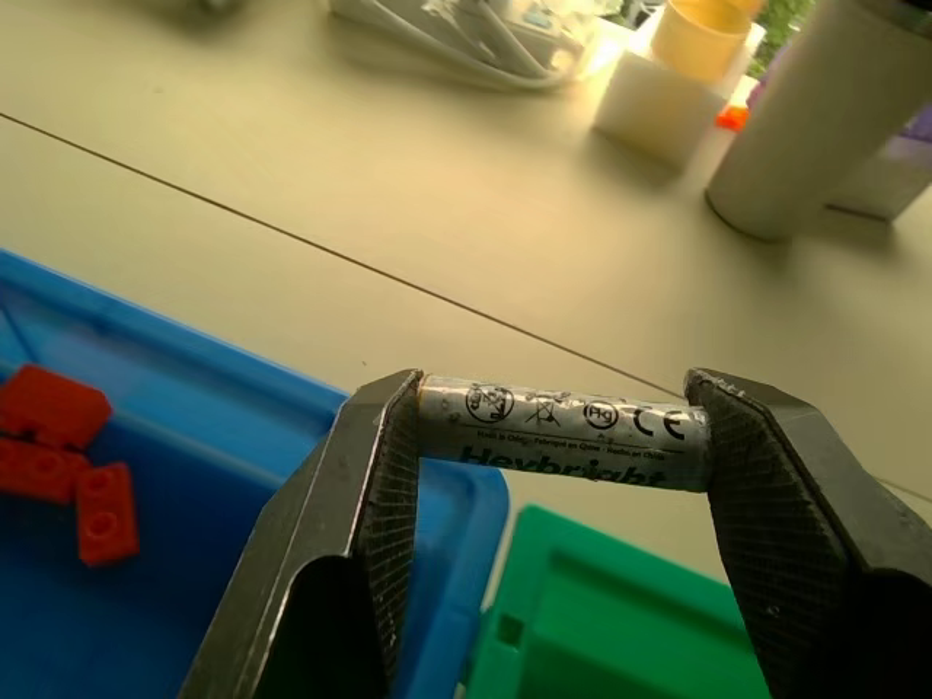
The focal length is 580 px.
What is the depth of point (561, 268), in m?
0.33
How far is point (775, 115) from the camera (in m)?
0.34
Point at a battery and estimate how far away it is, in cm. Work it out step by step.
Position in the image: (561, 431)
Endpoints: (419, 417), (707, 451)
Size in pixels = √((707 − 419)² + (451 − 417)²) = 290 px
Real size ≈ 4.5 cm
Depth = focal length × real size / size in pixels = 580 × 4.5 / 290 = 9.0 cm
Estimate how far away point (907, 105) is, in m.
0.30
